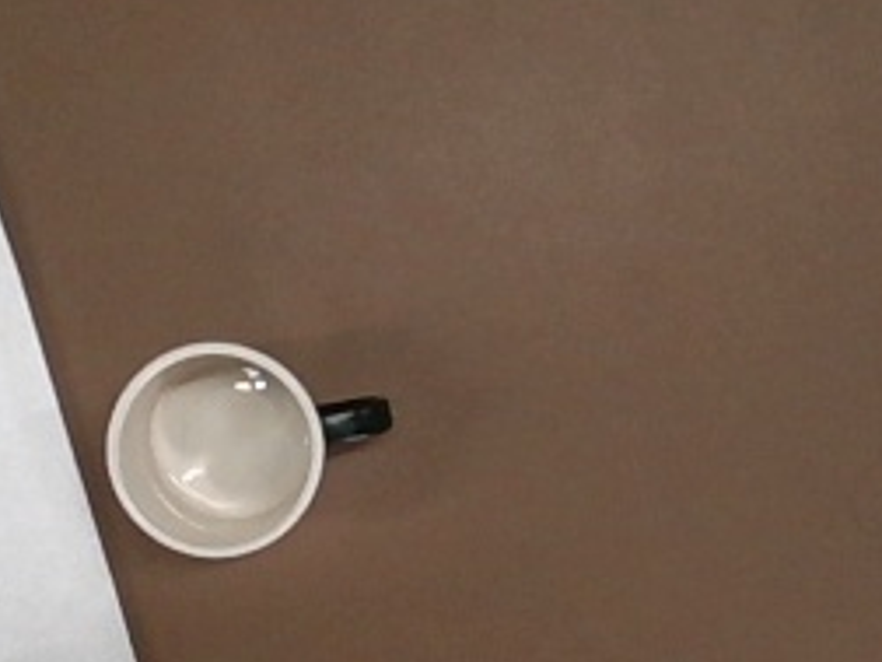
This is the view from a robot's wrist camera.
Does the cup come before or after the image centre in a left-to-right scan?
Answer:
Before.
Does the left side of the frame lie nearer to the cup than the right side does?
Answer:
Yes.
